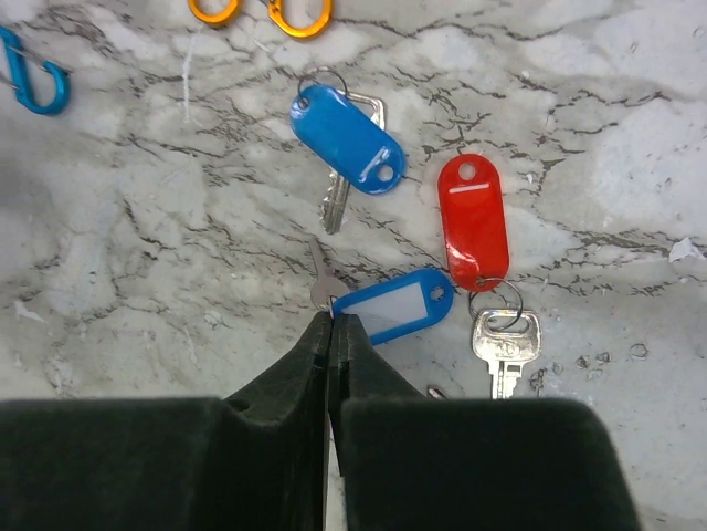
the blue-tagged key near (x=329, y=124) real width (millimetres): 22
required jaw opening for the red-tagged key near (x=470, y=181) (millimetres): 21
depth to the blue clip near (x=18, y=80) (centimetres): 18.3
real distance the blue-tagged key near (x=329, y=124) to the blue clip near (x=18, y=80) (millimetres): 139
